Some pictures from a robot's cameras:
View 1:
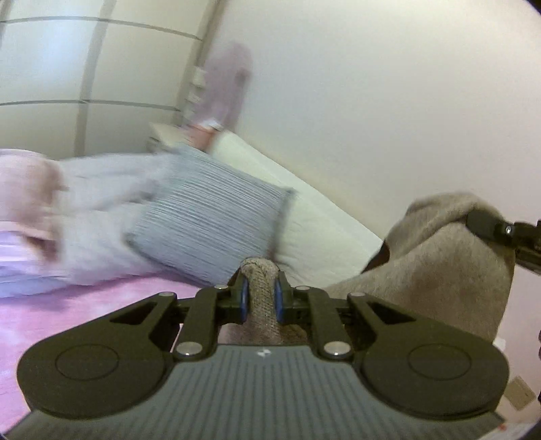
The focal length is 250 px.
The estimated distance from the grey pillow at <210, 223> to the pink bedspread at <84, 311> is 16.0 inches.
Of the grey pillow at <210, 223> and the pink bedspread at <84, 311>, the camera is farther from the grey pillow.
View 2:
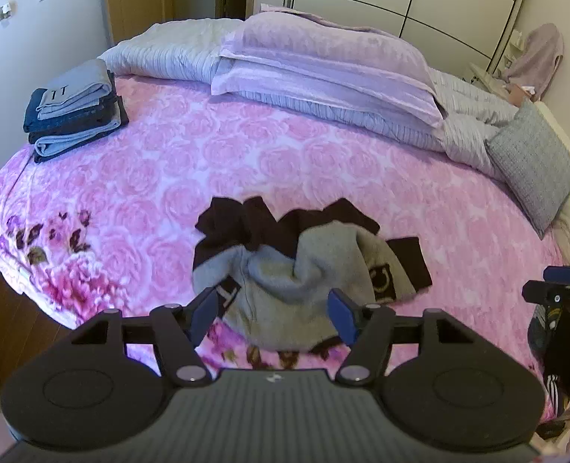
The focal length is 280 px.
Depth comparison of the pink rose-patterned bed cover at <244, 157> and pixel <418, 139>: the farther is pixel <418, 139>.
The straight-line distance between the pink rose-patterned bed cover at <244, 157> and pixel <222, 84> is 11.6 inches.
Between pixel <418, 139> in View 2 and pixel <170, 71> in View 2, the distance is 34.1 inches.
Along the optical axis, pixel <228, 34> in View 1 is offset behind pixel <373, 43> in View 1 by 27.8 inches.
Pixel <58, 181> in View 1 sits 23.5 inches from the camera.
